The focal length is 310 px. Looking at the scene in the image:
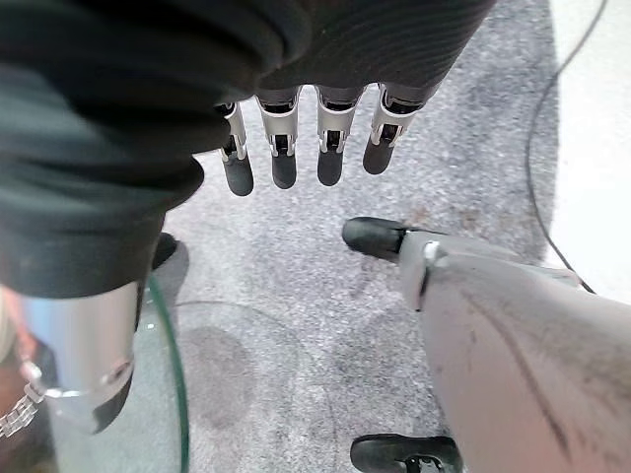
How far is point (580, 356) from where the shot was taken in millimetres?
65

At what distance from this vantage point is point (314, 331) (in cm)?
65.3

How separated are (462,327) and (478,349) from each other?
0.058ft

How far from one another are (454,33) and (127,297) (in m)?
0.092

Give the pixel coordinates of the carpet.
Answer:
[326, 286]

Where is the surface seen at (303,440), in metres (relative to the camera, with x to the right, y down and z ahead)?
(0.001, 0.397, 0.663)

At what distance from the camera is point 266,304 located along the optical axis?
679 mm

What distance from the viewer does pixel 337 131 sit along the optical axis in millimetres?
156

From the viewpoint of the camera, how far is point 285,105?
0.126m

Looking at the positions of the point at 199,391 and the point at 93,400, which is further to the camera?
the point at 199,391

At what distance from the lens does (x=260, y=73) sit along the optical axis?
2.55 inches

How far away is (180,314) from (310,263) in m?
0.337

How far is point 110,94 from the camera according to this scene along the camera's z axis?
4.4 cm

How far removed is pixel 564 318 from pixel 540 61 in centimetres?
69.1

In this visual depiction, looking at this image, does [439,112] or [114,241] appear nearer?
[114,241]

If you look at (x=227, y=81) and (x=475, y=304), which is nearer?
(x=227, y=81)

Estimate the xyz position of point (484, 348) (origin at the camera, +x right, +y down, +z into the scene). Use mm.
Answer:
(56, 29, 97)

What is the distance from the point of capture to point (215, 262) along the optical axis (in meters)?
0.710
